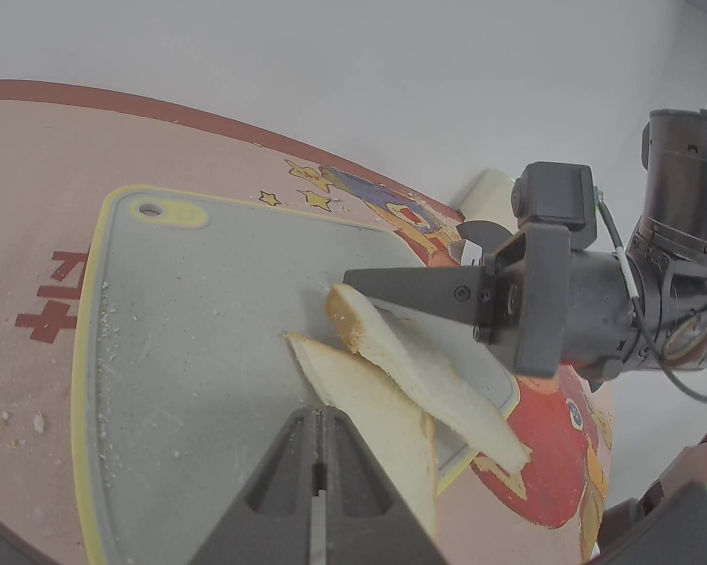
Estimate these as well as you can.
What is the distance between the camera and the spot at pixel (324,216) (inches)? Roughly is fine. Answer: Approximately 9 inches
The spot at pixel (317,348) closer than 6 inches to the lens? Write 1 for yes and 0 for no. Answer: 1
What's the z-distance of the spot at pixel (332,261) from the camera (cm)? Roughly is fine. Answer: Approximately 19 centimeters
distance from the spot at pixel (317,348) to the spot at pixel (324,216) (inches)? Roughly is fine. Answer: Approximately 6 inches
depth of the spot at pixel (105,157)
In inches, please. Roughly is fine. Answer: Approximately 5 inches
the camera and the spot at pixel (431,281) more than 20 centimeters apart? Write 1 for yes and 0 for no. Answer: 0
